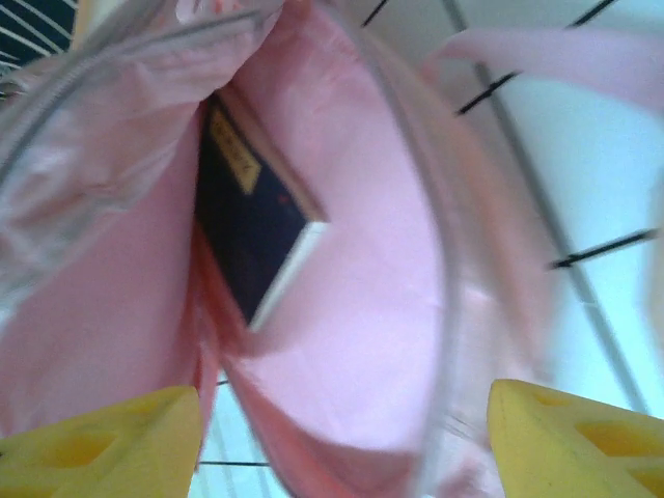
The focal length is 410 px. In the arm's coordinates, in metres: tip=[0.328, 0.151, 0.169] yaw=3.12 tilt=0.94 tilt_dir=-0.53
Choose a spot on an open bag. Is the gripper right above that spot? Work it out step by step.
Open bag: at (363, 311)
Going straight down, the gripper lands at: (595, 307)
Offset right in the picture ≈ -0.122 m
Offset up in the picture ≈ -0.014 m
Picture right, in the arm's axes = (cos(yaw), sin(yaw)) = (cos(3.12), sin(3.12)) = (-1.000, 0.022)
Picture up, in the arm's axes = (-sin(yaw), cos(yaw)) = (-0.022, -1.000)
Move = offset right × picture right + offset up × picture up = -0.122 × (-1.000, 0.022) + (-0.014) × (-0.022, -1.000) = (0.122, 0.011) m
Target = tip + move = (0.328, 0.151) + (0.122, 0.011) = (0.450, 0.162) m
Distance to move = √(0.122² + 0.011²) = 0.122 m
Lined up (within 0.02 m)? 0.122 ≥ 0.02, so no
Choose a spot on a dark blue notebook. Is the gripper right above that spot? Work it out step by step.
Dark blue notebook: at (254, 223)
Going straight down, the gripper lands at: (595, 307)
Offset right in the picture ≈ -0.206 m
Offset up in the picture ≈ 0.046 m
Picture right, in the arm's axes = (cos(yaw), sin(yaw)) = (cos(3.12), sin(3.12)) = (-1.000, 0.022)
Picture up, in the arm's axes = (-sin(yaw), cos(yaw)) = (-0.022, -1.000)
Move = offset right × picture right + offset up × picture up = -0.206 × (-1.000, 0.022) + 0.046 × (-0.022, -1.000) = (0.205, -0.051) m
Target = tip + move = (0.328, 0.151) + (0.205, -0.051) = (0.533, 0.100) m
Distance to move = √(0.205² + (-0.051)²) = 0.211 m
Lined up (within 0.02 m)? 0.211 ≥ 0.02, so no
